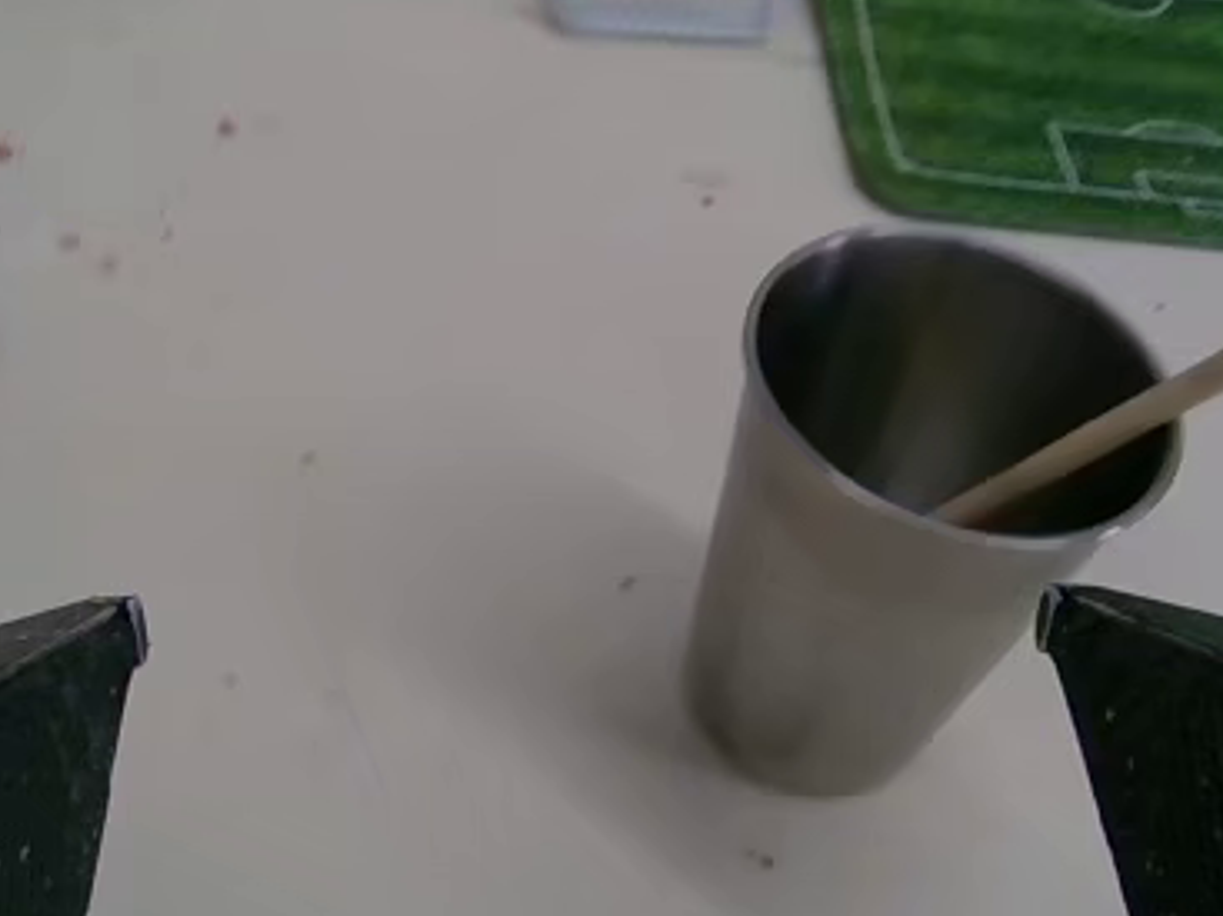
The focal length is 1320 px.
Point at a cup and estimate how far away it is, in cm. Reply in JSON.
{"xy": [894, 531], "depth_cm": 19.2}
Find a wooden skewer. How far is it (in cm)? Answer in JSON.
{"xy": [1161, 411], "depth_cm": 19.2}
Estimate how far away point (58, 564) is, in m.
0.27
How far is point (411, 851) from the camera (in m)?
0.24
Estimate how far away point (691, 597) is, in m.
0.28
